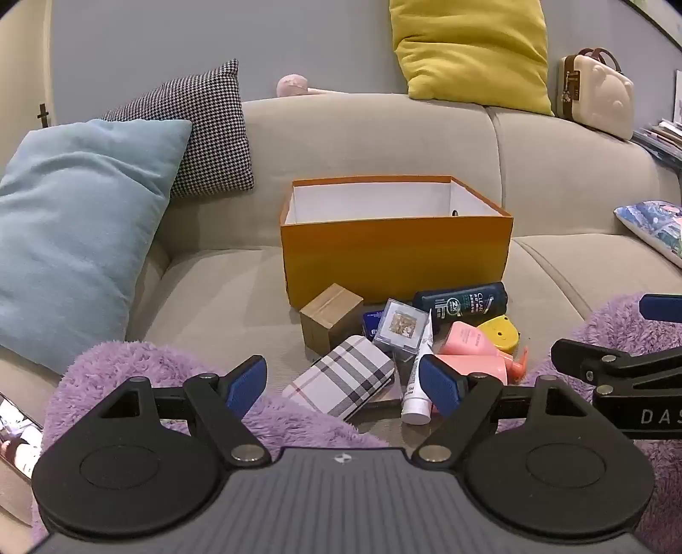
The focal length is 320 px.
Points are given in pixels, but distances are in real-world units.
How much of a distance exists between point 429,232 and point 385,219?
5.4 centimetres

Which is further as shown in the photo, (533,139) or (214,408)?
(533,139)

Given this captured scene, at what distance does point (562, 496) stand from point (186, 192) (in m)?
0.598

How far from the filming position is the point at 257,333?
1.209 feet

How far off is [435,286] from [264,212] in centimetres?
34.3

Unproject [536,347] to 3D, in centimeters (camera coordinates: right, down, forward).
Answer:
(23.8, 7.9, 33.1)

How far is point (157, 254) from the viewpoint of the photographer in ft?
1.854

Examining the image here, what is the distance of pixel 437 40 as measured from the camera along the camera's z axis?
1.697ft

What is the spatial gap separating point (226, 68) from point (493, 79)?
54.3 cm

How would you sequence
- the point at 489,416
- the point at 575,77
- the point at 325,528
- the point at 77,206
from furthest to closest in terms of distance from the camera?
1. the point at 575,77
2. the point at 77,206
3. the point at 489,416
4. the point at 325,528

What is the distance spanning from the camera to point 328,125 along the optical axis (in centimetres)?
54.5

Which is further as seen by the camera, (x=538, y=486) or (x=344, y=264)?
(x=344, y=264)

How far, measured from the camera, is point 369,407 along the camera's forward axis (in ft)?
0.901

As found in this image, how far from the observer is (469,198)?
0.460m

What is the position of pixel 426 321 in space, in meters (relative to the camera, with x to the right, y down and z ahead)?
(0.082, 0.037, 0.301)

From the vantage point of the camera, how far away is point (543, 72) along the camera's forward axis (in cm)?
54.2

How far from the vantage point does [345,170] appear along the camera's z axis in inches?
22.10

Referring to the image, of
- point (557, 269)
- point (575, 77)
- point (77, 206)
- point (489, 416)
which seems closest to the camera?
point (489, 416)

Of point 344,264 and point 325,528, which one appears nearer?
point 325,528

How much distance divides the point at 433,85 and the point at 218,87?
0.415 metres

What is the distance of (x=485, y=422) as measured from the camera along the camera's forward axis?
0.072 meters

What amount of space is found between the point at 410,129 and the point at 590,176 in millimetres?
486

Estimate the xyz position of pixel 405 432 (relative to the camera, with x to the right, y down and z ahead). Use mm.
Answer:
(59, 137, 268)
